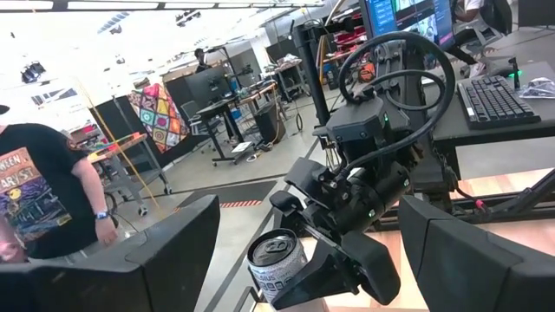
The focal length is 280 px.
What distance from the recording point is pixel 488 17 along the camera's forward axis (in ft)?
10.625

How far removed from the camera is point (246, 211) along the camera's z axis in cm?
292.9

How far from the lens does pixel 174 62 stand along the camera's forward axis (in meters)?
5.275

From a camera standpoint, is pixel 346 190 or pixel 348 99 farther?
pixel 348 99

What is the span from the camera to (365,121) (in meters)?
0.276

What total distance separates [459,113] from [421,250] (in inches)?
41.09

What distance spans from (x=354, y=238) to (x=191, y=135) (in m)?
5.818

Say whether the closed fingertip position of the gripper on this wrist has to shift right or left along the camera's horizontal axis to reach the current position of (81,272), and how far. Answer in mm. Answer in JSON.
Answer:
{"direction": "left", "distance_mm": 40}

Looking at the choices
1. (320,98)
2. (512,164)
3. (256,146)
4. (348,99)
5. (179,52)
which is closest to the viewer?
(348,99)

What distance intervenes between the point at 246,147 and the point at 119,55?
2810 mm

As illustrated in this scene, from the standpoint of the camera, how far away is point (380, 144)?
290 millimetres

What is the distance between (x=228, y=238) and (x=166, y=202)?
5.730 feet

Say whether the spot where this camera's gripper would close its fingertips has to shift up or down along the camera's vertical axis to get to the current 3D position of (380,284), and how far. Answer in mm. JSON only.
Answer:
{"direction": "down", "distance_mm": 83}

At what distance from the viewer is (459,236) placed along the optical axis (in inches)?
2.81

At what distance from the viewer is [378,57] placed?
44.8 cm

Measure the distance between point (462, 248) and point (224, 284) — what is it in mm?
2238

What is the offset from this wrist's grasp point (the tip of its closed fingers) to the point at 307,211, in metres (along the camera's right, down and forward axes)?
(0.019, 0.038, 0.193)

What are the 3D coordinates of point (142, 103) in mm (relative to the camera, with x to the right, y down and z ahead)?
(-2588, -1038, 5269)

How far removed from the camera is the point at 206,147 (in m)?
5.621

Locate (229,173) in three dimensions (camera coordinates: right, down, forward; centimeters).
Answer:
(-73.7, 22.1, 409.9)

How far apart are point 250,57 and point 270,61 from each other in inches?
16.85

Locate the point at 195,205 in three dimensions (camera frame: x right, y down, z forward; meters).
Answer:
(-0.028, 0.016, 0.093)

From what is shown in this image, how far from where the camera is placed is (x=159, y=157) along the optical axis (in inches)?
209.35

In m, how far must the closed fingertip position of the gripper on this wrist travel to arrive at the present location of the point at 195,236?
0.044

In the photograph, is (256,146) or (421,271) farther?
(256,146)

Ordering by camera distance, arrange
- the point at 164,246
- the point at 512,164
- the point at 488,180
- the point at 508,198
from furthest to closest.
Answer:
1. the point at 512,164
2. the point at 488,180
3. the point at 508,198
4. the point at 164,246

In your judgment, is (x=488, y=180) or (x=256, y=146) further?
(x=256, y=146)
